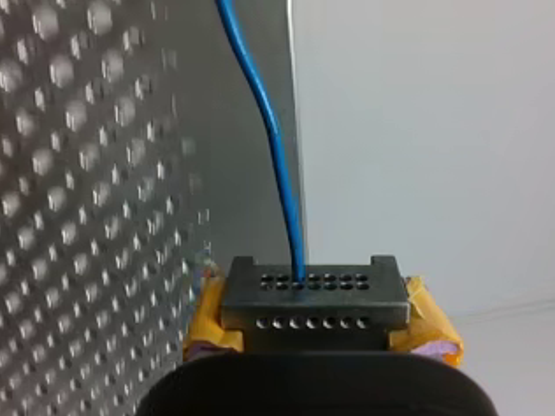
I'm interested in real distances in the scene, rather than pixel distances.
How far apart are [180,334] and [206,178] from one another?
10.5 cm

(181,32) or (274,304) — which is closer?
(274,304)

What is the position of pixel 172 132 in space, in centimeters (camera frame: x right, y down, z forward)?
(-4.6, -3.3, 23.6)

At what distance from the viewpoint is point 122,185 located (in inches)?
9.77

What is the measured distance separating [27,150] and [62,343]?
0.12 metres

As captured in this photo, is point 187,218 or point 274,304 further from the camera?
point 187,218

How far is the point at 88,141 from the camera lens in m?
0.23

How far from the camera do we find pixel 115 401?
33.2cm

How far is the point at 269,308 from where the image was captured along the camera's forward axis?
11.6cm

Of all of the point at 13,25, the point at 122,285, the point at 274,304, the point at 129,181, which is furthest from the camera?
the point at 122,285

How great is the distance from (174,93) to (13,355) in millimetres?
181

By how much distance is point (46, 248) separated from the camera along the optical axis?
26.3 cm

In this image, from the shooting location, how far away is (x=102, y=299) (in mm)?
284

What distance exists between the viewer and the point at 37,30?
0.683ft

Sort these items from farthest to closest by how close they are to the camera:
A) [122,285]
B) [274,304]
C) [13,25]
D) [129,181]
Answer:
[122,285]
[129,181]
[13,25]
[274,304]

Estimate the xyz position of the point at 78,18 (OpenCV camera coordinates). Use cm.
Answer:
(-7.5, -7.2, 20.7)

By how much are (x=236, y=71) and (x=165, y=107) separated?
34 millimetres

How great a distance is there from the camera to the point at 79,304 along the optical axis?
11.28 inches

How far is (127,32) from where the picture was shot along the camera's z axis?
0.21m

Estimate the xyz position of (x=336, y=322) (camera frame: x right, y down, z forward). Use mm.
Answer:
(13, 25, 117)

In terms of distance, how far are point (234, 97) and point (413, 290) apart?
13.4 centimetres

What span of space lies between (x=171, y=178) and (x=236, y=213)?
3.6 centimetres
